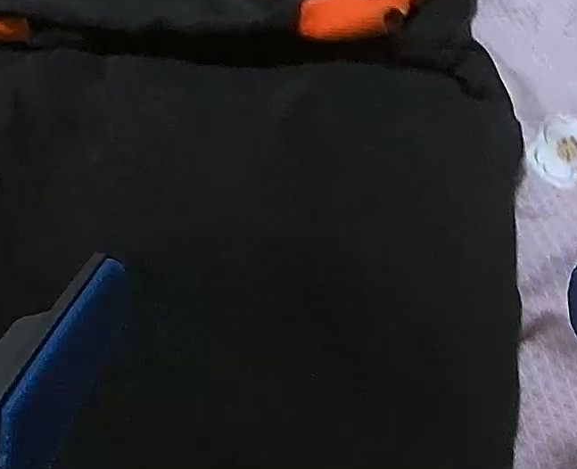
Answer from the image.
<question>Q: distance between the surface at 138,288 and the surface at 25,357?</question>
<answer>12.0 cm.</answer>
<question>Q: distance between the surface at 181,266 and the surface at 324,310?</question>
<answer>5.7 cm.</answer>
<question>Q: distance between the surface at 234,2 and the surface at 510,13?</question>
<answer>16.1 cm.</answer>
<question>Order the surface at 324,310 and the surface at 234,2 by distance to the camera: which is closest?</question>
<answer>The surface at 324,310.</answer>
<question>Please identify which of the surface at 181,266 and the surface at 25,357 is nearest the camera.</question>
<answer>The surface at 25,357.</answer>
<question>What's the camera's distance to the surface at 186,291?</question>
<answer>19.8 cm.</answer>
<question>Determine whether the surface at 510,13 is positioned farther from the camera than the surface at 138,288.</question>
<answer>Yes.</answer>
